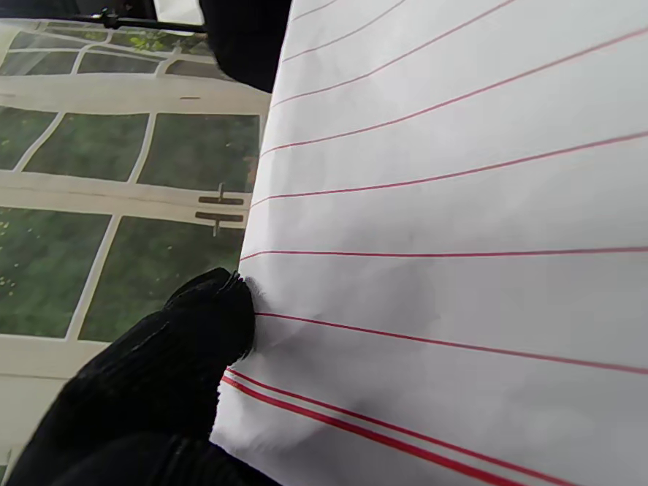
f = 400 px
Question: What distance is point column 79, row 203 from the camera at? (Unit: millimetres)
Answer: About 543 mm

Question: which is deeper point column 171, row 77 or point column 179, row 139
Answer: Point column 171, row 77

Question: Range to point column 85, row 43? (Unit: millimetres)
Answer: About 851 mm

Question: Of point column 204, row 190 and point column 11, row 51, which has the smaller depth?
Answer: Point column 204, row 190

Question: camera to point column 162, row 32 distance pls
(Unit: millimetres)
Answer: About 948 mm

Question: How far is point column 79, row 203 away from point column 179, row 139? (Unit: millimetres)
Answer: About 207 mm

